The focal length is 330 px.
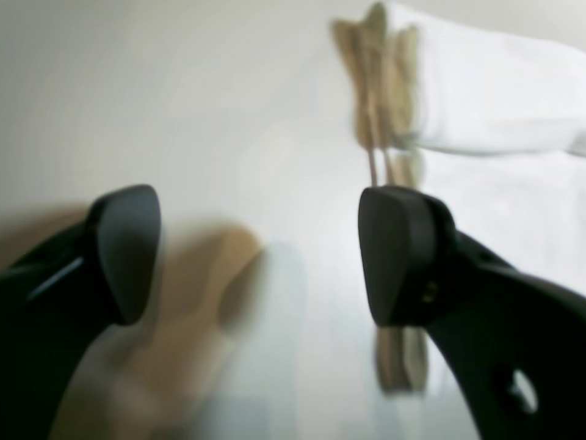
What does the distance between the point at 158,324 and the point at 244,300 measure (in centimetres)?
3.8

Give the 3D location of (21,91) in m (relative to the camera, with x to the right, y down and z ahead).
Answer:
(-0.117, -0.055, 0.133)

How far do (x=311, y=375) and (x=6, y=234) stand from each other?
14.1 centimetres

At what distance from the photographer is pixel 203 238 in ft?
0.48

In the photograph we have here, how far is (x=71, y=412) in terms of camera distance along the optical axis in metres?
0.12

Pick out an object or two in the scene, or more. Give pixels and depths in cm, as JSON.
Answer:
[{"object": "shirt", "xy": [510, 122], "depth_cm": 21.2}]

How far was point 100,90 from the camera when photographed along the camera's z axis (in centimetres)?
14.4

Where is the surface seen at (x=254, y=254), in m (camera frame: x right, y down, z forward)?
(-0.018, 0.016, 0.152)

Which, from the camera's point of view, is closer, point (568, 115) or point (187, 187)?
point (187, 187)

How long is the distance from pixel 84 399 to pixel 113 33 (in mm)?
161

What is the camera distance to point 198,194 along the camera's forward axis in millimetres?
149

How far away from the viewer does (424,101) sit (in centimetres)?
19.2

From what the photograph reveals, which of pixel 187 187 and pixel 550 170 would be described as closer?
pixel 187 187

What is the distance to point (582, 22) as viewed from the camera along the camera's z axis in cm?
26.4

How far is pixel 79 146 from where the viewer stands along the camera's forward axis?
136 millimetres

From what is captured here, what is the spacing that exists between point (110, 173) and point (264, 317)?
0.304ft

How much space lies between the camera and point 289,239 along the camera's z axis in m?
0.16
